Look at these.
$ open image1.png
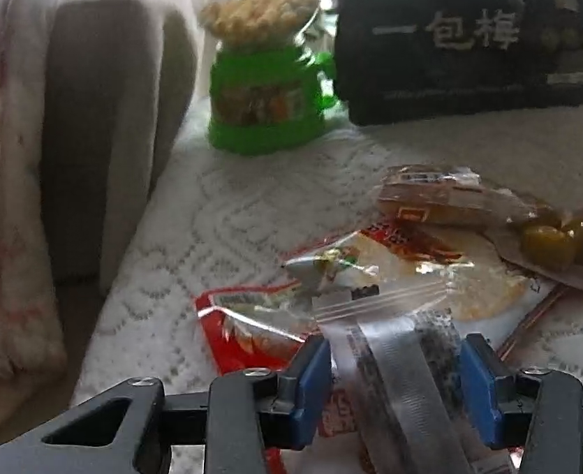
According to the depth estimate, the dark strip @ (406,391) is 12.9 centimetres from the camera.
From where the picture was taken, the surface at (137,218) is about 31.3 centimetres away.
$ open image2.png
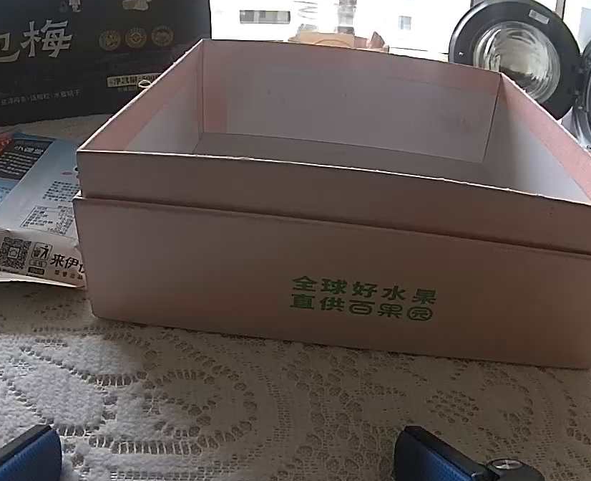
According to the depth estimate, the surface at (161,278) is 18.1 centimetres from the camera.
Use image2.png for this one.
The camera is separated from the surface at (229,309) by 18.5 centimetres.
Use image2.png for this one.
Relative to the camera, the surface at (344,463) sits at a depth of 14.6 centimetres.
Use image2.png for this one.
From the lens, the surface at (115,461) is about 13.9 centimetres away.
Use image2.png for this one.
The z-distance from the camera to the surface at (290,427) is 15.7 centimetres.
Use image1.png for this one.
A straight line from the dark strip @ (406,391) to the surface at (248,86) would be 24.0 centimetres long.
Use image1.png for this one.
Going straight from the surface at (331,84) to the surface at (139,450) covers 33.9 centimetres.
